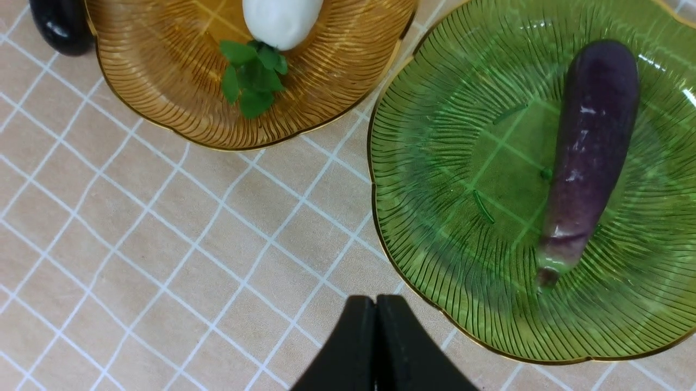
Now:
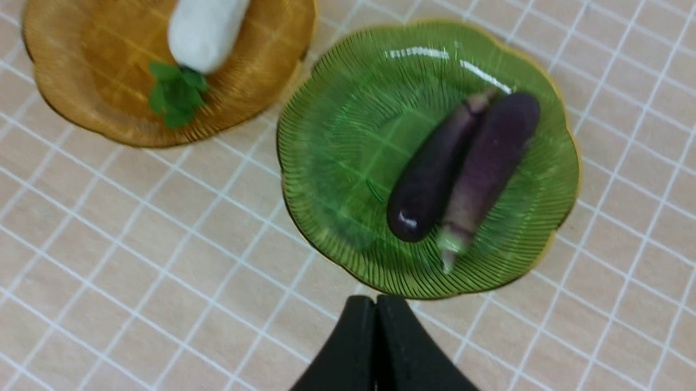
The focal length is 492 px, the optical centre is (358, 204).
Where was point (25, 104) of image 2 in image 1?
[99, 81]
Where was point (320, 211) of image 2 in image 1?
[416, 229]
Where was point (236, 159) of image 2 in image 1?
[321, 158]
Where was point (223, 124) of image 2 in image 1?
[307, 118]
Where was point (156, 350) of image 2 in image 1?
[233, 367]
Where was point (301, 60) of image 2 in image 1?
[401, 36]
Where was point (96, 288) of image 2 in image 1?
[173, 294]
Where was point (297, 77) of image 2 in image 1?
[396, 59]
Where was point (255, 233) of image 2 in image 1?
[339, 248]
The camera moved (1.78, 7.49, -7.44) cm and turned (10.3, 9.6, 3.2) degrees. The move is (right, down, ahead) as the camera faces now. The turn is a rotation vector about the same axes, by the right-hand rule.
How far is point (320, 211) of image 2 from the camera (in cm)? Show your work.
In image 1: (416, 229)
Lens distortion: small
With the camera's turn undone = (416, 229) rotated by (-10.3, -9.6, -3.2) degrees = (337, 318)
Disparity in y = 318 - 211 = 107 px
Pixels from centre = 318 - 204 = 114 px
Depth = (focal length * move down - pixels from centre * move ahead) / disparity = (492 * 7.49 - 114 * (-7.44)) / 107 = (3685.08 - (-848.16)) / 107 = 4533.24 / 107 = 42.4 cm
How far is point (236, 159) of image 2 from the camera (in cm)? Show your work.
In image 1: (321, 158)
Lens distortion: small
With the camera's turn undone = (321, 158) rotated by (-10.3, -9.6, -3.2) degrees = (236, 251)
Disparity in y = 251 - 159 = 92 px
Pixels from centre = 251 - 204 = 47 px
Depth = (focal length * move down - pixels from centre * move ahead) / disparity = (492 * 7.49 - 47 * (-7.44)) / 92 = (3685.08 - (-349.68)) / 92 = 4034.76 / 92 = 43.9 cm
